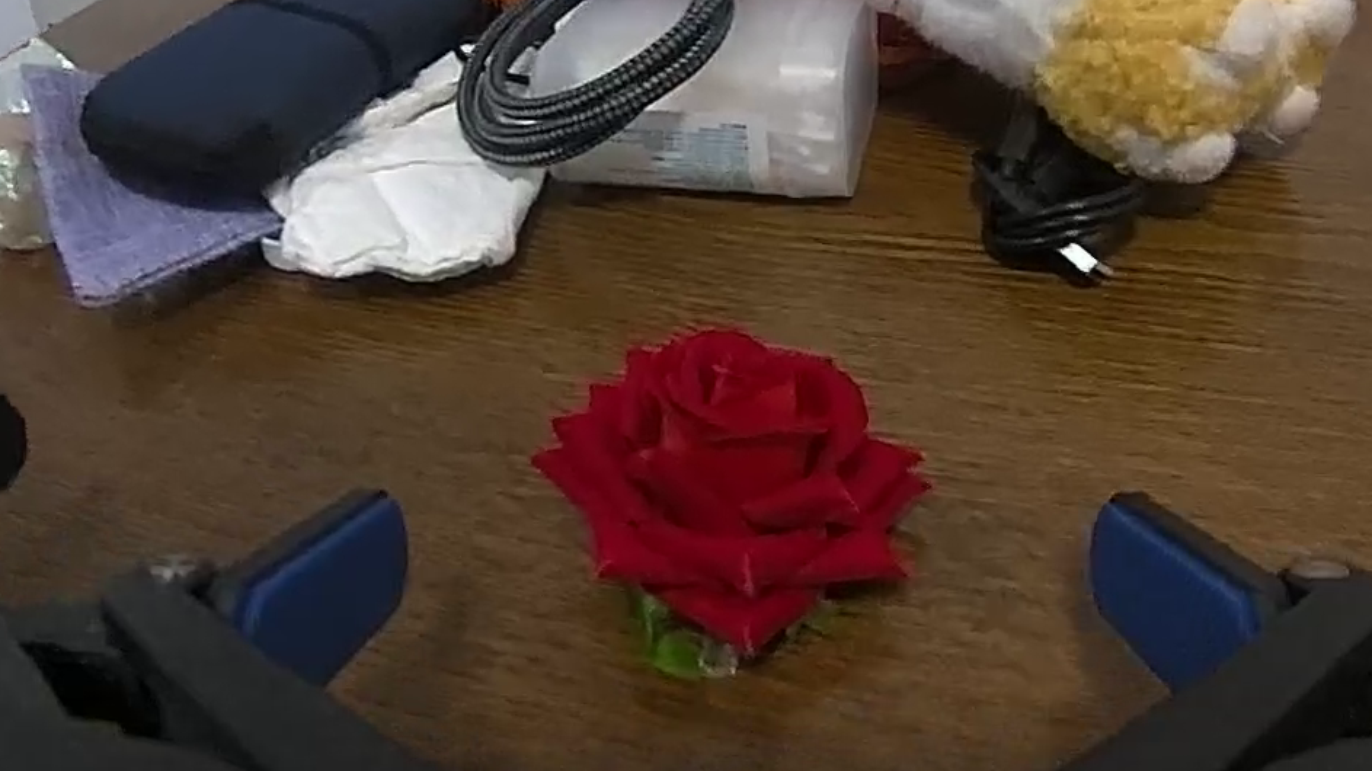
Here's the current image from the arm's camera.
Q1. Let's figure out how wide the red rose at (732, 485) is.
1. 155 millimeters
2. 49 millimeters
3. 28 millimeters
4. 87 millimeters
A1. 2. 49 millimeters

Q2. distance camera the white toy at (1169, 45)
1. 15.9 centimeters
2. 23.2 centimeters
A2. 2. 23.2 centimeters

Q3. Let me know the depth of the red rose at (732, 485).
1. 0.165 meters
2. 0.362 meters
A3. 1. 0.165 meters

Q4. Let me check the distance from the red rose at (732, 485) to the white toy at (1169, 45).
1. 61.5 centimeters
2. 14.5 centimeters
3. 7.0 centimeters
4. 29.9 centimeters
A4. 2. 14.5 centimeters

